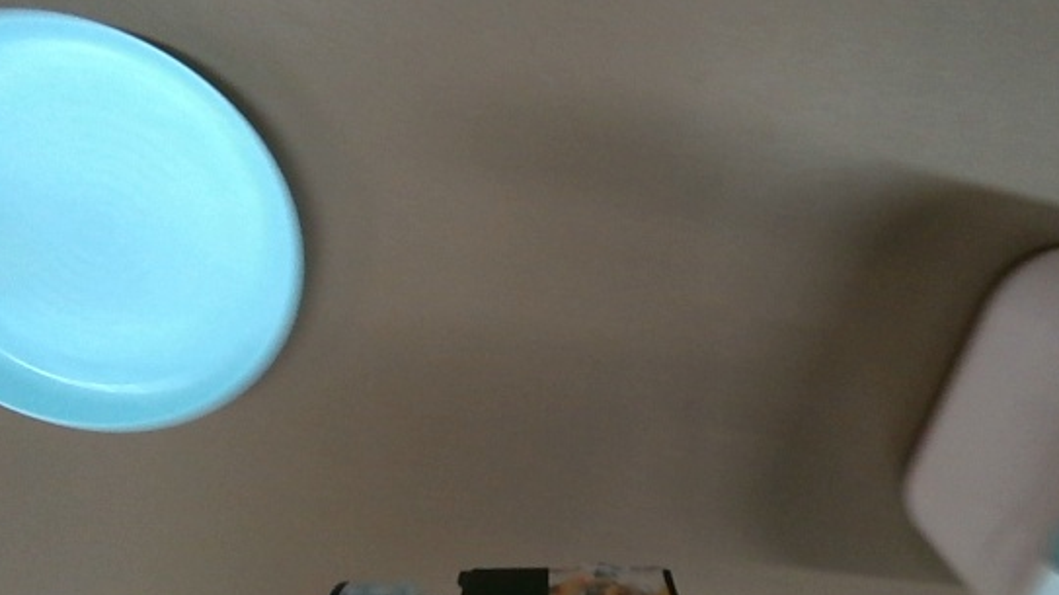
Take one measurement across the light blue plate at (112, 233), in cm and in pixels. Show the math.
Real span ≈ 18.2 cm
Opposite edges: (113, 30), (113, 428)
Span in pixels = 428 - 30 = 398 px
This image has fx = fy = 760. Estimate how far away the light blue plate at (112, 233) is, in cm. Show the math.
Depth = focal length × real span / span in pixels = 760 × 18.2 / 398 = 34.8 cm
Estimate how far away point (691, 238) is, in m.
0.396
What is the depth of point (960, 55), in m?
0.379
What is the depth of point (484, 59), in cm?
34.5
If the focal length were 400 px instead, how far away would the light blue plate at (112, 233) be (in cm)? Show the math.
Depth = focal length × real span / span in pixels = 400 × 18.2 / 398 = 18.3 cm
